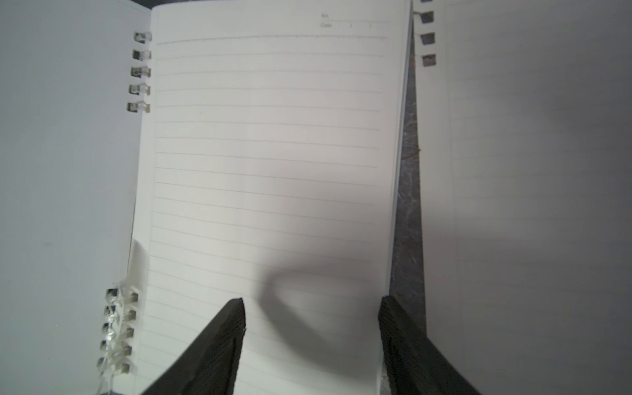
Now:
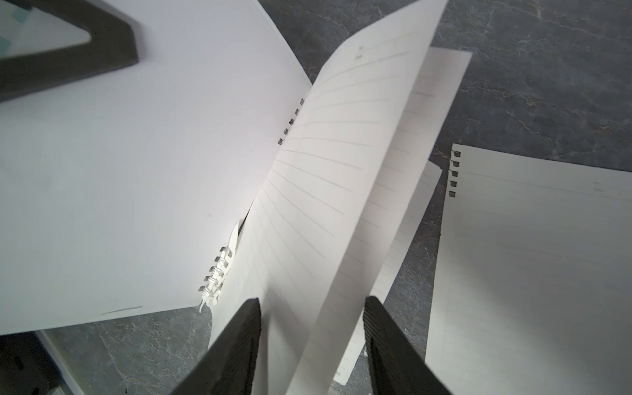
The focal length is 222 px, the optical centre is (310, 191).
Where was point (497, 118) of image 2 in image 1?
out of view
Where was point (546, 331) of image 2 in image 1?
out of view
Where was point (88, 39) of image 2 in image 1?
out of view
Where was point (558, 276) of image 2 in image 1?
out of view
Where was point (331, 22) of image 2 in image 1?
out of view
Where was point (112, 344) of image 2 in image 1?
out of view
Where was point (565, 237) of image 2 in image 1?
out of view
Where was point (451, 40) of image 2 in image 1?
out of view
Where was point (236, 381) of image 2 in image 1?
on the gripper
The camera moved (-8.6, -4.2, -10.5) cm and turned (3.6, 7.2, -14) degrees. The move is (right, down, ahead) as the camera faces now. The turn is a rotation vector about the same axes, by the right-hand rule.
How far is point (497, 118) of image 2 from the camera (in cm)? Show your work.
Same point in image 1: out of view, so can't triangulate
Depth by eye ≈ 22.6 cm
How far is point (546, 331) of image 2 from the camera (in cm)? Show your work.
Same point in image 1: out of view, so can't triangulate
Depth by eye ≈ 19.2 cm
